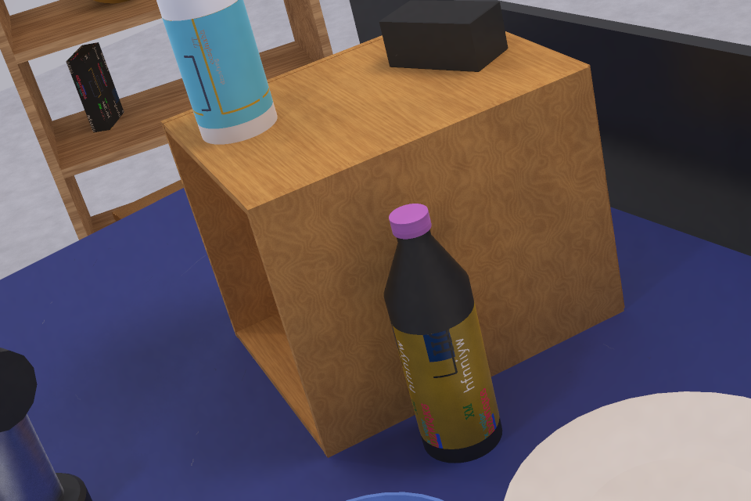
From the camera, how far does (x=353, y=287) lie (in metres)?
0.919

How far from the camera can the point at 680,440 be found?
87.9cm

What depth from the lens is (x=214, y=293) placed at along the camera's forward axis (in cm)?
125.9

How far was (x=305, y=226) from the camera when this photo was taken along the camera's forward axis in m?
0.879

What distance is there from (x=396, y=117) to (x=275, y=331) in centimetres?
30.7

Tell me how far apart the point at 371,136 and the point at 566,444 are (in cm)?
28.8

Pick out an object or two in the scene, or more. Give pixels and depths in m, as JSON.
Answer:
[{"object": "box", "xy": [444, 34], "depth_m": 0.983}]

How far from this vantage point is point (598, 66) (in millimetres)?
1246

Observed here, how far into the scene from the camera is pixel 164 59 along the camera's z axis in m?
4.923

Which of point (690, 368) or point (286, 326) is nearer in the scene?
point (286, 326)

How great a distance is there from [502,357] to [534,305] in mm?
54

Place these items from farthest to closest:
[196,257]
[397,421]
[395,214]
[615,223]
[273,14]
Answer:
[273,14]
[196,257]
[615,223]
[397,421]
[395,214]

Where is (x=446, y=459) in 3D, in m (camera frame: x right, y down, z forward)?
(0.058, 0.170, 0.930)

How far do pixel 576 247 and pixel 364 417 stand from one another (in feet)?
0.783

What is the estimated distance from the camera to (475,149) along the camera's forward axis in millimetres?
919

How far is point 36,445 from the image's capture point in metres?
0.918

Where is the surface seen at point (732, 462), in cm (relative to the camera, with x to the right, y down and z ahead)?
(26.7, 15.8, 85.2)

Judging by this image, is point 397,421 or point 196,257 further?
point 196,257
